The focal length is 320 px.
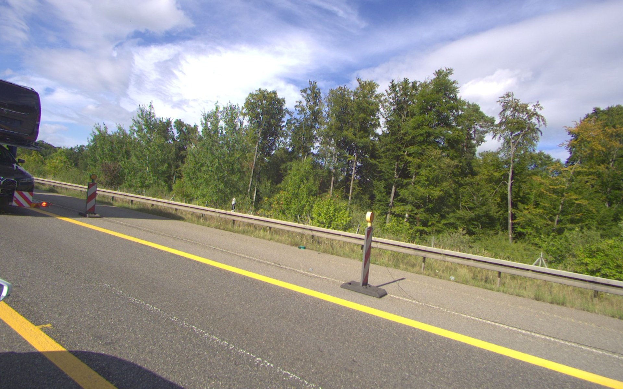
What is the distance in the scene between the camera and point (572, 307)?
23.7ft

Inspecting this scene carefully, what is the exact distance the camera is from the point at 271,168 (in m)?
79.2

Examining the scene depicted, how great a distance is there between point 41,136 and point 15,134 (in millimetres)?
654

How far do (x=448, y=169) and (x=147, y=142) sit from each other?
1344 inches

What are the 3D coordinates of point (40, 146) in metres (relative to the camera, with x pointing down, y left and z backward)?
(-1.77, 8.79, -10.31)

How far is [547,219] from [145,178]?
4635 cm

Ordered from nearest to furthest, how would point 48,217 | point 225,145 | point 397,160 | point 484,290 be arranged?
point 484,290 < point 48,217 < point 225,145 < point 397,160

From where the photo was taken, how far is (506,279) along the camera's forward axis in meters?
9.94

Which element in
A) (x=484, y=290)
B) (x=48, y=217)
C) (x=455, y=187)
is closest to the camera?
(x=484, y=290)

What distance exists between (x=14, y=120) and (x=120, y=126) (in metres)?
39.9

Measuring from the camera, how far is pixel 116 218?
12031 mm

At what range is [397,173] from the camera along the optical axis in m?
60.3

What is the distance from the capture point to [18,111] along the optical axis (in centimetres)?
950

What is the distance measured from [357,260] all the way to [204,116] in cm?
2504

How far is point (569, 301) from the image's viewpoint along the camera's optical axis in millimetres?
7318

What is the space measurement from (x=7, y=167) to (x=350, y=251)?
10.5 m

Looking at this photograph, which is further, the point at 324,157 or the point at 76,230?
the point at 324,157

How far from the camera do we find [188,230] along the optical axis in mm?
11453

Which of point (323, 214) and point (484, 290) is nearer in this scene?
point (484, 290)

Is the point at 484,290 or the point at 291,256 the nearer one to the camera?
the point at 484,290

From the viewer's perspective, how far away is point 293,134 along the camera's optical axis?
6625cm

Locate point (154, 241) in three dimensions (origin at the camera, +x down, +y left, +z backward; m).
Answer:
(0.98, 4.12, -8.35)

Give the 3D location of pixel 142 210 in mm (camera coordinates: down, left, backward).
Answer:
(371, 8725, -16387)
